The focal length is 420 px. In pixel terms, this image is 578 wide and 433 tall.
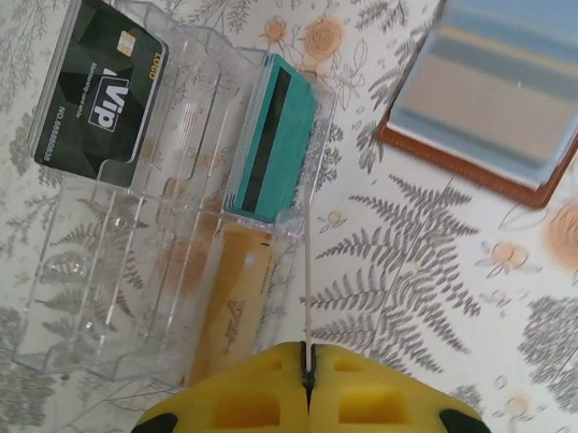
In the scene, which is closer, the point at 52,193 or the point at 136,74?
the point at 136,74

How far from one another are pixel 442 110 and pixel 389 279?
10.4cm

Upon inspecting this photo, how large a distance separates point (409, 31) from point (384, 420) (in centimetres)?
25.5

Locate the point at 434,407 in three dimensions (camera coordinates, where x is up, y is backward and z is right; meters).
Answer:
(-0.029, -0.064, 0.022)

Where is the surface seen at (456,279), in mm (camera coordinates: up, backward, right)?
(-36, -236, 95)

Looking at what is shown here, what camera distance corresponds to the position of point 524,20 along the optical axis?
0.232 m

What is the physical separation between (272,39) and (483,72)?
149 mm

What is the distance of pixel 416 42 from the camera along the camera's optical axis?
263mm

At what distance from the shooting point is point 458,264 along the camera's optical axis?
0.236 meters

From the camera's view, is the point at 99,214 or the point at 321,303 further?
the point at 99,214

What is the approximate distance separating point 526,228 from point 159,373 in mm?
256

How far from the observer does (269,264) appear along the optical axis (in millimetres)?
270

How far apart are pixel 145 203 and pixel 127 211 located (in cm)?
1.8

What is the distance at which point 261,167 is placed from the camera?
24.5cm

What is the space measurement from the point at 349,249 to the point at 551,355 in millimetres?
121

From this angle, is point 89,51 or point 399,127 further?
point 399,127

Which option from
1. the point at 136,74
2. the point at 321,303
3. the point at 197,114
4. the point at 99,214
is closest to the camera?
the point at 136,74

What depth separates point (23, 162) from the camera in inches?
14.95

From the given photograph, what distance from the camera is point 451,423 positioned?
0.060 m

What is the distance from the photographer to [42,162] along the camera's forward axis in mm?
203

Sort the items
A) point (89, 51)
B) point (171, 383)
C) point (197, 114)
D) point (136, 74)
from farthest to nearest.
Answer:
point (197, 114)
point (171, 383)
point (136, 74)
point (89, 51)

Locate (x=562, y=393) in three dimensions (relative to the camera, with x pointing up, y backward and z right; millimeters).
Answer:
(-91, -210, 140)

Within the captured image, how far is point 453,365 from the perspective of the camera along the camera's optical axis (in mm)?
230
